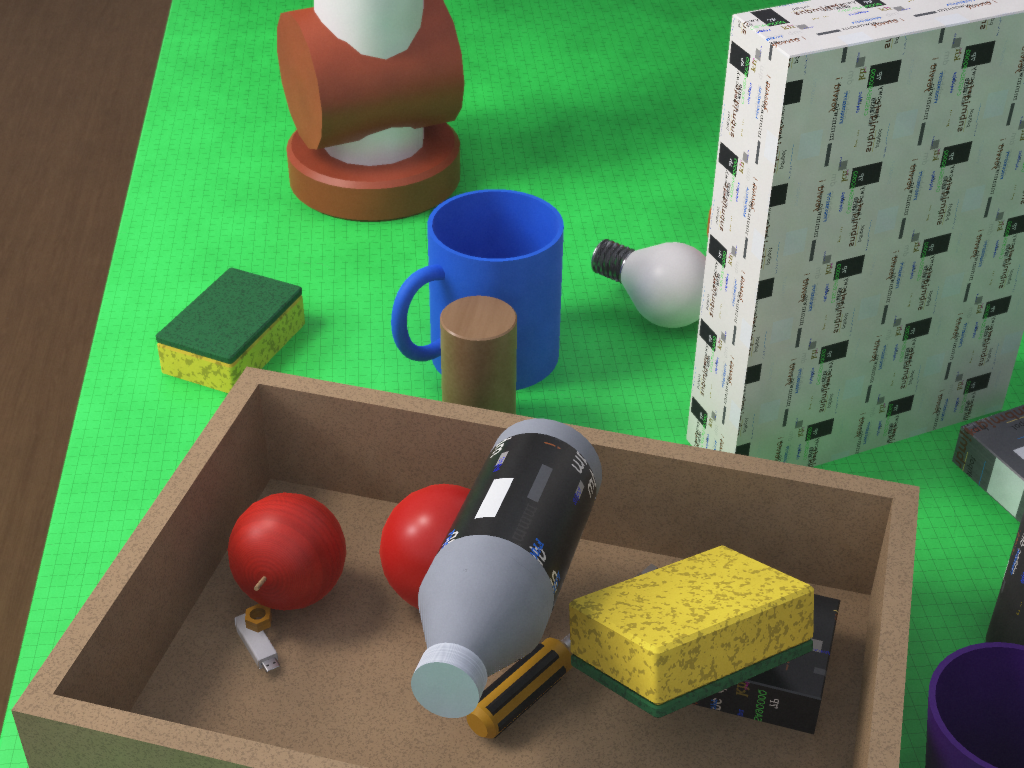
1. Please report the distance between the lens and the screwdriver at (x=523, y=685). Use mm. Tell me briefly.
The z-distance from the camera to the screwdriver at (x=523, y=685) is 724 millimetres.
2. depth from camera for the plug at (x=258, y=646)
Use mm. Tell me briefly.
The distance between the lens and the plug at (x=258, y=646) is 760 millimetres.
3. depth of the mug at (x=503, y=280)
Use mm. Tell me briefly.
The range from the camera to the mug at (x=503, y=280) is 893 millimetres.
